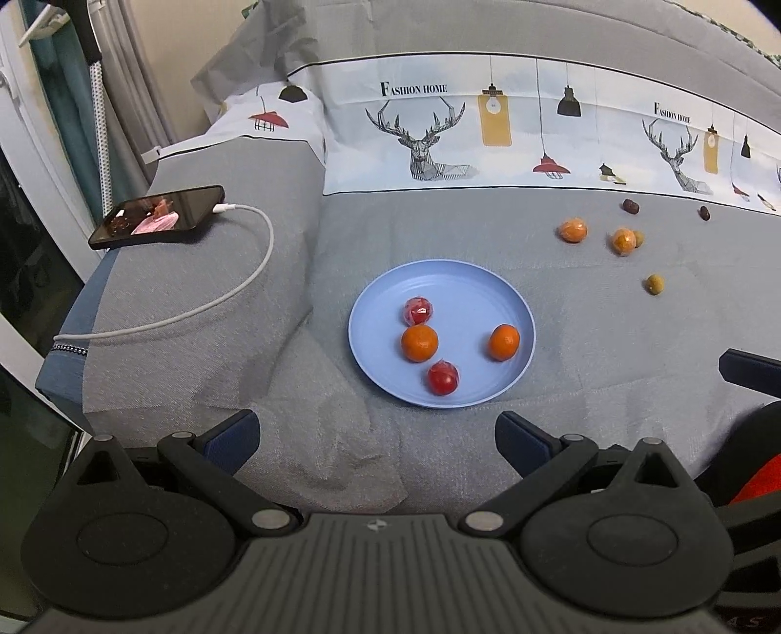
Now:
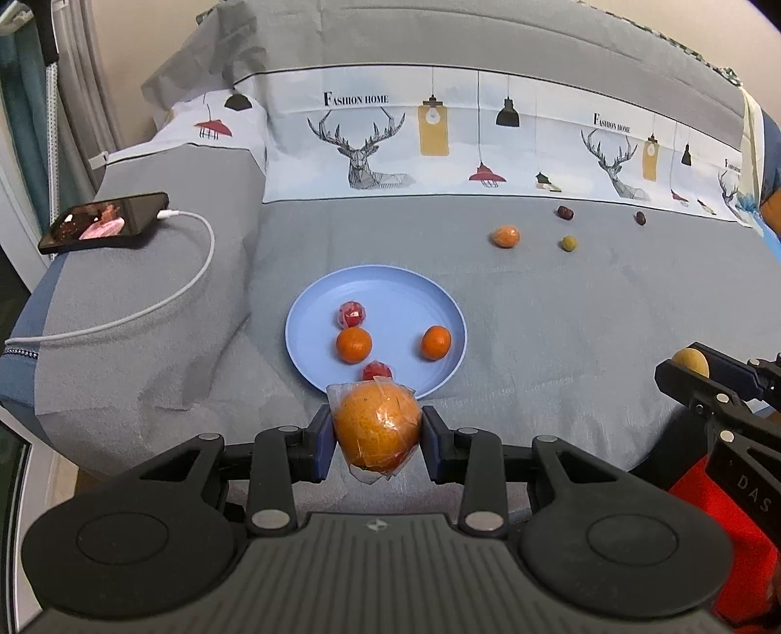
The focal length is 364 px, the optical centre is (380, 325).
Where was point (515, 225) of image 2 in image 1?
[582, 219]
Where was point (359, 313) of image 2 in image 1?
[426, 310]
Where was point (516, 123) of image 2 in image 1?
[578, 113]
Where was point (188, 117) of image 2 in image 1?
[242, 109]
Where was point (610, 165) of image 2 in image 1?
[673, 156]
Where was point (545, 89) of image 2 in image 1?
[604, 77]
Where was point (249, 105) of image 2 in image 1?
[304, 97]
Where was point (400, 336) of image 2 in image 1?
[467, 334]
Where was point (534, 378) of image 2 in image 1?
[601, 381]
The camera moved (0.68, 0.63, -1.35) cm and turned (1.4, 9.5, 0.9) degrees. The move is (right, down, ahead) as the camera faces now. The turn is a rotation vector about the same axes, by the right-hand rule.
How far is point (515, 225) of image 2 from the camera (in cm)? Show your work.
Match in image 1: (582, 219)
Lens distortion: too large to triangulate
Estimated depth ≈ 57.5 cm
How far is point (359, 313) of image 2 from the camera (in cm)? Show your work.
Match in image 1: (426, 310)
Lens distortion: small
With the camera's turn undone = (426, 310) rotated by (-1.4, -9.5, -0.9) degrees = (365, 319)
Disparity in x = 365 - 359 = 6 px, too small to triangulate
Estimated depth ≈ 40.6 cm
